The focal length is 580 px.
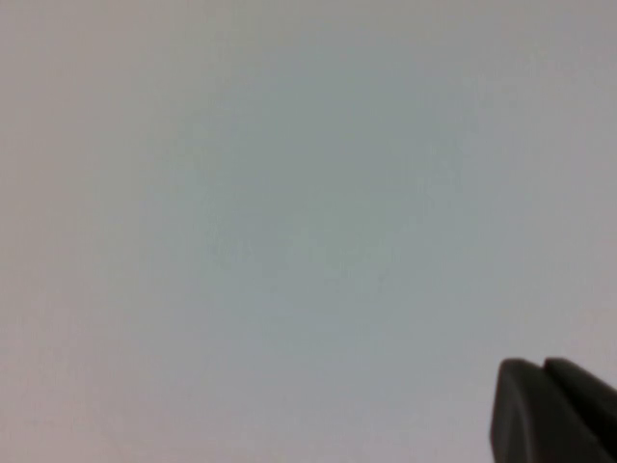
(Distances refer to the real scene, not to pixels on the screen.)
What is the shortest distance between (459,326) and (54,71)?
275mm

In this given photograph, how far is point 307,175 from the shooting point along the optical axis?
1.095 feet

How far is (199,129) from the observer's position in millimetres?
338

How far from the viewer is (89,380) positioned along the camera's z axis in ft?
1.143

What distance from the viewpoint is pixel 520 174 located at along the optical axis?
1.076 feet

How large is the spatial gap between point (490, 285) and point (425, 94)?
0.113 m

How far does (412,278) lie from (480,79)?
0.117 meters

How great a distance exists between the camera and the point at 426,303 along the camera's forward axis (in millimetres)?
330

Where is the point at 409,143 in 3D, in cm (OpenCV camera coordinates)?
(5.8, -5.7, 33.0)

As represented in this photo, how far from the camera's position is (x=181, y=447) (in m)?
0.344

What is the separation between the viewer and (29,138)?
345 mm

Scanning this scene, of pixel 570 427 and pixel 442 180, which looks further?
pixel 442 180

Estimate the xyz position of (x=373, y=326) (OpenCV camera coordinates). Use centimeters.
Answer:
(3.8, 4.7, 33.3)

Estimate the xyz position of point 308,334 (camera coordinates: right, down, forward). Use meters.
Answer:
(0.001, 0.052, 0.336)

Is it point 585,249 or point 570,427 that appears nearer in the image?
point 570,427

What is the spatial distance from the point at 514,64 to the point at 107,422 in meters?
0.311

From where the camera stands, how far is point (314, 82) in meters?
0.333

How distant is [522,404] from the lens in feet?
0.323

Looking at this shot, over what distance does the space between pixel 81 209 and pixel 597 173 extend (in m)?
0.294

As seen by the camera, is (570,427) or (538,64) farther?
(538,64)

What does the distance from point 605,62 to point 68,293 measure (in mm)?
333
